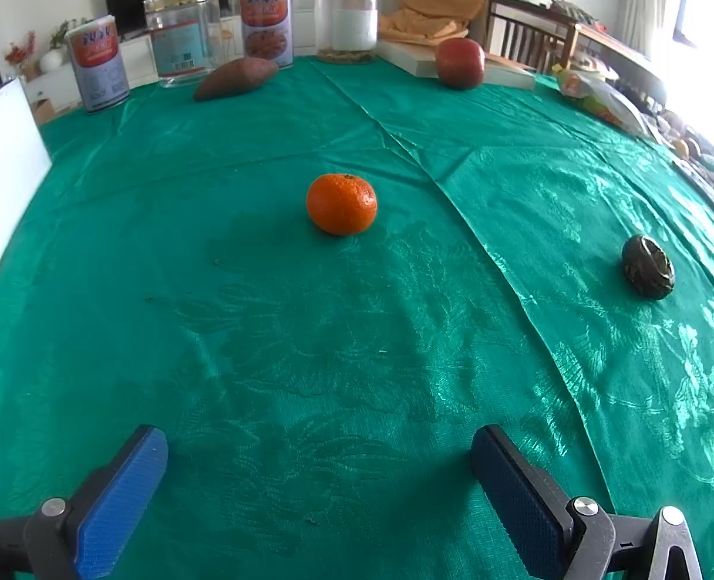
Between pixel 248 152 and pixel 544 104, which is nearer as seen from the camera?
pixel 248 152

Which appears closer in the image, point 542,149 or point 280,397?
point 280,397

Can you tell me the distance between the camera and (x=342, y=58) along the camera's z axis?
0.410 m

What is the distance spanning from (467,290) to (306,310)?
0.235ft

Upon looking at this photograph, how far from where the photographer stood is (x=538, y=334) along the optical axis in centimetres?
14.5

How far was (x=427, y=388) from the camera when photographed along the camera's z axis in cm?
12.5

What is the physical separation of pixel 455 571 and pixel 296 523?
0.173 ft

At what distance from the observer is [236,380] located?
0.121 metres

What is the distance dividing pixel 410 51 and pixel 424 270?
1.270 feet

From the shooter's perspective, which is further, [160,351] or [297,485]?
[160,351]

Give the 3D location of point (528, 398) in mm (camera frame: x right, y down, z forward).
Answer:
(67, 40, 124)

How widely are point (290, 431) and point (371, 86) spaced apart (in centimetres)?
35.4

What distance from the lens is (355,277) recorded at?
0.517 ft

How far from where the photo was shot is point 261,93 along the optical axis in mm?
318

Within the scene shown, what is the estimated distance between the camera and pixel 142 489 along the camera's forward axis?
0.260 feet

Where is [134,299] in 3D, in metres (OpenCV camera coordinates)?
(-0.099, 0.002, 0.141)

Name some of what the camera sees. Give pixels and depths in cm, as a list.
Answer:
- green desk [322, 348]: 13.3 cm

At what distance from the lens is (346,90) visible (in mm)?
327
